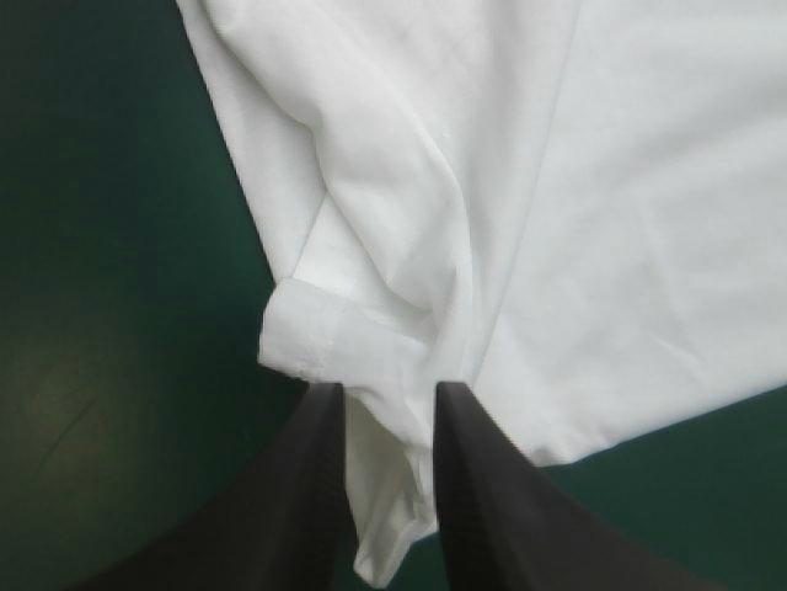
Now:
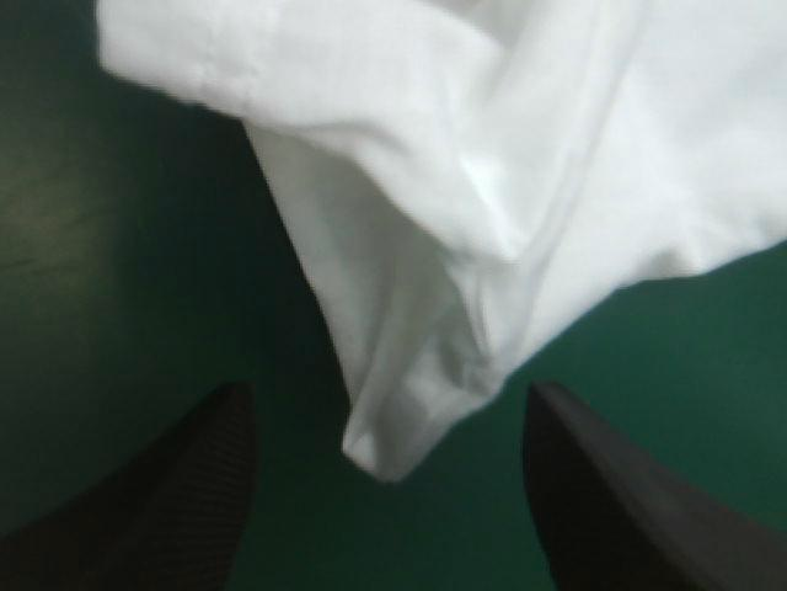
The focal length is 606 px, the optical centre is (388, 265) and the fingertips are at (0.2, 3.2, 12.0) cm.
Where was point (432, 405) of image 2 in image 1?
[401, 530]
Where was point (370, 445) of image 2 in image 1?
[370, 563]
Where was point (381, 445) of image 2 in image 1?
[376, 562]
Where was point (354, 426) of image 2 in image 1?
[361, 553]
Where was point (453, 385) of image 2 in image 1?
[410, 517]
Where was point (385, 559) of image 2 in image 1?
out of view
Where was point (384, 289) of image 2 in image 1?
[379, 472]
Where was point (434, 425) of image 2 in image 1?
[402, 542]
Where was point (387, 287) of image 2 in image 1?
[381, 470]
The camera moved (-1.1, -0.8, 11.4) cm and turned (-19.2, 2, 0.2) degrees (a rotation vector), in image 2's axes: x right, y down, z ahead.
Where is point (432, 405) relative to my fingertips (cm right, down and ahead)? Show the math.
In image 1: (401, 530)
Lens distortion: small
With the camera's turn undone = (401, 530) rotated by (19.2, -2, -0.2) degrees = (380, 312)
Disparity in y = 312 - 405 = -93 px
Pixels from centre = 312 - 265 = 47 px
Depth = (focal length * move down - pixels from centre * move ahead) / disparity = (606 * (-0.8) - 47 * 11.4) / (-93) = (-484.8 - 535.8) / (-93) = -1020.6 / (-93) = 11.0 cm
Right of the camera = (x - centre x) * depth / focal length = (432 - 388) * 11.0 / 606 = 0.8 cm
Down from the camera = (y - centre y) * depth / focal length = (405 - 265) * 11.0 / 606 = 2.5 cm
From the fingertips = (right, down, depth) - fingertips = (0.8, 2.5, 11.0) - (0.2, 3.2, 12.0) = (0.6, -0.7, -1.0) cm
Is that point where the fingertips would close? yes
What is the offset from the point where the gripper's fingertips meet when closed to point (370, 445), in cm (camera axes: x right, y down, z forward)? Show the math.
In image 1: (370, 563)
Lens distortion: small
With the camera's turn undone = (370, 563) rotated by (19.2, -2, -0.2) degrees = (352, 340)
Disparity in y = 340 - 445 = -105 px
Pixels from centre = 340 - 265 = 75 px
Depth = (focal length * move down - pixels from centre * move ahead) / disparity = (606 * (-0.8) - 75 * 11.4) / (-105) = (-484.8 - 855) / (-105) = -1339.8 / (-105) = 12.8 cm
Right of the camera = (x - centre x) * depth / focal length = (370 - 388) * 12.8 / 606 = -0.4 cm
Down from the camera = (y - centre y) * depth / focal length = (445 - 265) * 12.8 / 606 = 3.8 cm
From the fingertips = (right, down, depth) - fingertips = (-0.4, 3.8, 12.8) - (0.2, 3.2, 12.0) = (-0.6, 0.6, 0.8) cm
Is that point where the fingertips would close? maybe
